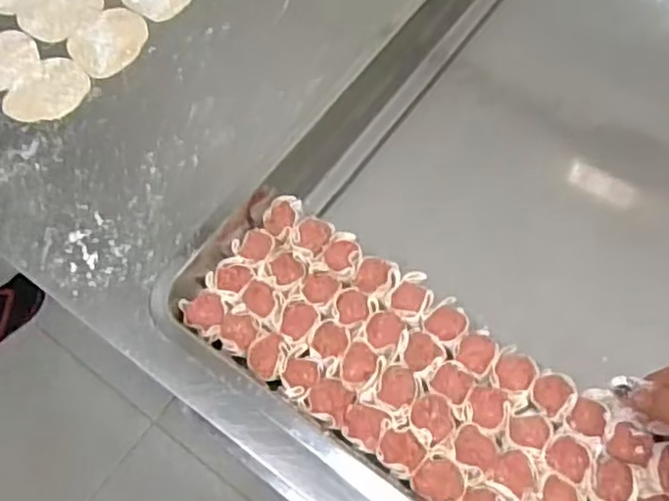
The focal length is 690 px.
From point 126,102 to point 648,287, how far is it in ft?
1.563

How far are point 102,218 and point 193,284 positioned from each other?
0.394 feet

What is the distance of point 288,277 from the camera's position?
51.2cm

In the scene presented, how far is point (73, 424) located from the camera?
1349 millimetres

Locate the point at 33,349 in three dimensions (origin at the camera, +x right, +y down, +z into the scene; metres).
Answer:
(-0.598, 0.197, 1.402)

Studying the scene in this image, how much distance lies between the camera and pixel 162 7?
0.684 metres

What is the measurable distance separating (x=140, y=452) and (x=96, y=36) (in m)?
0.867

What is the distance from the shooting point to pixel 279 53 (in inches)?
25.50

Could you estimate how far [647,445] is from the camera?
42.9 cm

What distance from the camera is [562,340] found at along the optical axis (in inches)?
20.00

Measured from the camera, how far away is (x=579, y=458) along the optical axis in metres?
0.435

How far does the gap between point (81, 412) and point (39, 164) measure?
85.5 cm

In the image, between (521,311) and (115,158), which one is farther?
(115,158)

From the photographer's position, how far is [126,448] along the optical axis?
131.3 cm

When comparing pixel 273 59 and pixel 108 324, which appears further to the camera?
pixel 273 59

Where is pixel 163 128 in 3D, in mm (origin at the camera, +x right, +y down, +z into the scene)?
(-154, -110, 621)

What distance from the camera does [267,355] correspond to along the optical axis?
48.9 cm

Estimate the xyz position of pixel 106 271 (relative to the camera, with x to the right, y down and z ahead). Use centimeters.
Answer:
(-18.4, 1.7, 56.4)

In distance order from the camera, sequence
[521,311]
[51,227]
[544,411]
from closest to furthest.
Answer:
[544,411]
[521,311]
[51,227]

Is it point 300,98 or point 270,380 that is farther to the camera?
point 300,98

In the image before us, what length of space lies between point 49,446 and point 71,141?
2.990 feet

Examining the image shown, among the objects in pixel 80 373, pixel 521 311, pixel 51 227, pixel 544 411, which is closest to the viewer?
pixel 544 411

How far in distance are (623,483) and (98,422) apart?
1.121 meters
